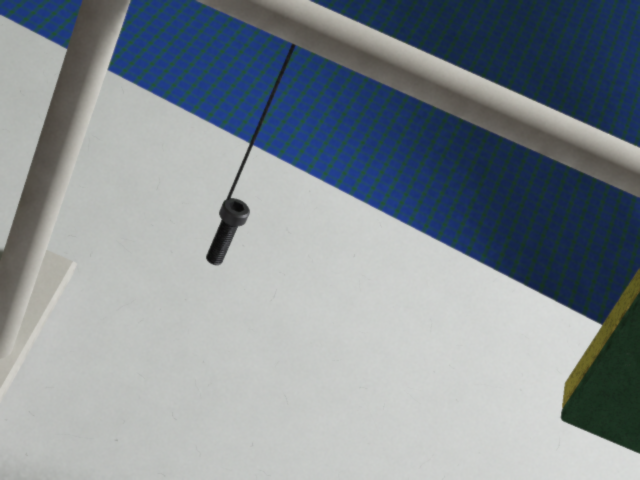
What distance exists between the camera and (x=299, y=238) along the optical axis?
91.7cm

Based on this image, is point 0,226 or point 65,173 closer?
point 65,173

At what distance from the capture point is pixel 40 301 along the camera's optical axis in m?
0.786

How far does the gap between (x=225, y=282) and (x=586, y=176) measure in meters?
1.822

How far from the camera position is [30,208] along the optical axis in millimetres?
689

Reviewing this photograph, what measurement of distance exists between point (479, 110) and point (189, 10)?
198.8 cm

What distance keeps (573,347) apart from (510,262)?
56.42 inches

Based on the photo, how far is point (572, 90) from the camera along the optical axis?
9.219ft

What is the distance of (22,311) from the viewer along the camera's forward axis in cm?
73.2

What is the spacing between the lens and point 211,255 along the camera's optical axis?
687 mm

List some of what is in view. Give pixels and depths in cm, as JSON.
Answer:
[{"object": "bolt", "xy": [227, 228], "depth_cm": 67.6}]

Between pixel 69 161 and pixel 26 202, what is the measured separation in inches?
1.22

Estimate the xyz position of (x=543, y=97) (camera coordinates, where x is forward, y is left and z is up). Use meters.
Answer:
(2.755, -0.391, 0.249)

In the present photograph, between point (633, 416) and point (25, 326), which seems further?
point (25, 326)

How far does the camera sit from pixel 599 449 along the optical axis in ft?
2.865

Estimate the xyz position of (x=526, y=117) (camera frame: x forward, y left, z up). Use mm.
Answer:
(613, -80, 48)

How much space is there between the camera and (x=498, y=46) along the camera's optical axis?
9.292 ft

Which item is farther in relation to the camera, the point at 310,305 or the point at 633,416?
the point at 310,305
